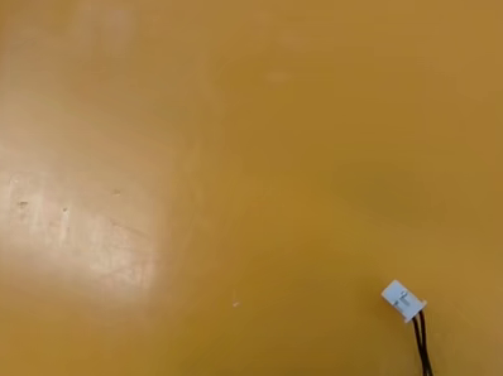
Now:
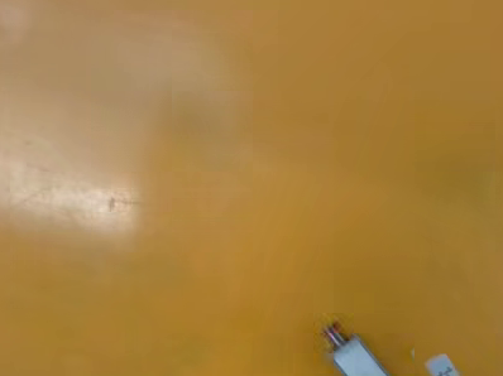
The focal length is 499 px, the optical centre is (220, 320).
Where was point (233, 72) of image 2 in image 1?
[439, 129]
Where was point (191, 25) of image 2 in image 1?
[387, 56]
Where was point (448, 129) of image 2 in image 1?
out of view
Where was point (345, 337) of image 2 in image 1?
out of view
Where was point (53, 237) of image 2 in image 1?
[138, 336]
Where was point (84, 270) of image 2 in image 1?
out of view
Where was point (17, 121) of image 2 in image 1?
[107, 159]
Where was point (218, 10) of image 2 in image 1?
[427, 41]
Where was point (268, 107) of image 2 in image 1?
[484, 184]
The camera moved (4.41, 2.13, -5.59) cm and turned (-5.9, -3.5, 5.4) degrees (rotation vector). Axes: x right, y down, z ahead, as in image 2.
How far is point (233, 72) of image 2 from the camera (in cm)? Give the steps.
Same point in image 1: (439, 129)
Lens distortion: small
Corrected for the turn = (439, 129) rotated by (5.9, 3.5, -5.4) degrees = (465, 37)
Parallax in x = 465 − 233 = 232 px
Pixels from centre = 465 − 220 = 245 px
Depth = (focal length × move right − pixels from centre × move ahead) ÷ parallax = (499 × 4.41 − 245 × (-5.59)) ÷ 232 = (2200.59 − (-1369.55)) ÷ 232 = 3570.14 ÷ 232 = 15.4 cm
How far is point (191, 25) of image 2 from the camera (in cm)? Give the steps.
Same point in image 1: (387, 56)
Lens distortion: small
Corrected for the turn = (387, 56) rotated by (5.9, 3.5, -5.4) degrees = (403, -39)
Parallax in x = 403 − 191 = 212 px
Pixels from centre = 403 − 220 = 183 px
Depth = (focal length × move right − pixels from centre × move ahead) ÷ parallax = (499 × 4.41 − 183 × (-5.59)) ÷ 212 = (2200.59 − (-1022.97)) ÷ 212 = 3223.56 ÷ 212 = 15.2 cm
